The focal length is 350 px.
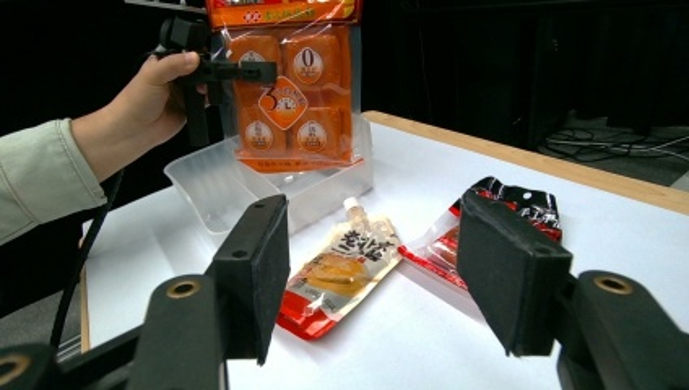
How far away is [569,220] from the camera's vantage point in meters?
0.356

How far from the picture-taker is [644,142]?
1.703 metres

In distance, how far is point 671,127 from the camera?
1.745 m

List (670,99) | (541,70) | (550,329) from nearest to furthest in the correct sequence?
1. (550,329)
2. (541,70)
3. (670,99)

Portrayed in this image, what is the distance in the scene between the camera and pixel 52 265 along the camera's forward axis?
1.269 metres

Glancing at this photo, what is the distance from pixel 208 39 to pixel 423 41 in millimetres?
1282

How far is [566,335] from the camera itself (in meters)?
0.066

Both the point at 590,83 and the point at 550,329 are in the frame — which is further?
the point at 590,83

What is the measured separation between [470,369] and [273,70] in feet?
1.150

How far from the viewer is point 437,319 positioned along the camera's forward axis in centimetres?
28.7

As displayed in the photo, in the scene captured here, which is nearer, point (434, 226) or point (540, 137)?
point (434, 226)

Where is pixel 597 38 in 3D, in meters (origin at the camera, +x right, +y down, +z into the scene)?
(1.275, -0.790, 1.764)

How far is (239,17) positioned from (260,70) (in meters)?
0.066

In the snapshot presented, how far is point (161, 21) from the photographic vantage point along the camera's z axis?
1.166 m

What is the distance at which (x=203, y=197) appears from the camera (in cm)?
46.7

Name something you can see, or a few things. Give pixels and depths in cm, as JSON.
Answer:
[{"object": "bag", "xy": [293, 90], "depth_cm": 41.2}, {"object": "spouted pouch", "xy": [345, 268], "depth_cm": 32.6}]

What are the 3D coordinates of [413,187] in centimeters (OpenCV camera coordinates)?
(9.1, -0.9, 46.0)

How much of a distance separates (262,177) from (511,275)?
368mm
